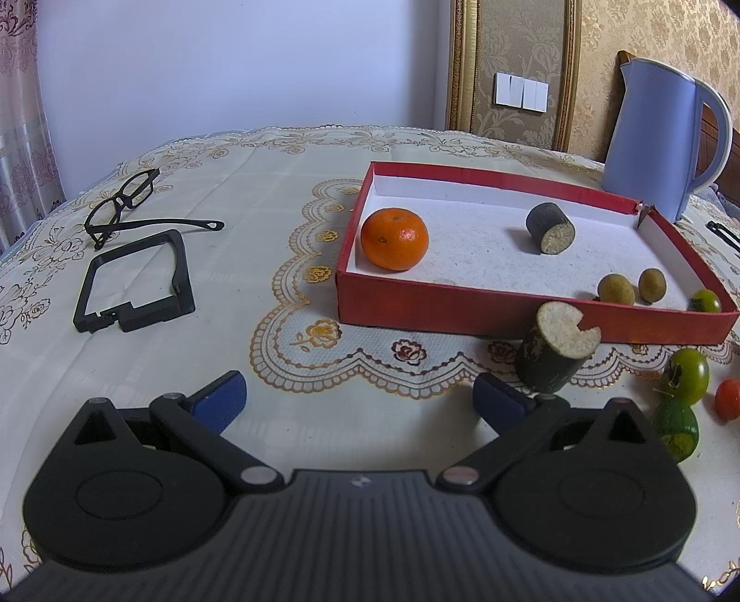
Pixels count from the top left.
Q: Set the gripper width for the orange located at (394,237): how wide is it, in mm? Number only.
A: 43
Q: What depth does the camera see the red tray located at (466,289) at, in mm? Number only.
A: 157
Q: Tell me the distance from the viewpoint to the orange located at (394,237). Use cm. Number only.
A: 20.4
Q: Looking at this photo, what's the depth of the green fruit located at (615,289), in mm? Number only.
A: 175
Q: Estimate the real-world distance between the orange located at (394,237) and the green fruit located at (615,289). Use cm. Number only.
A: 14.7
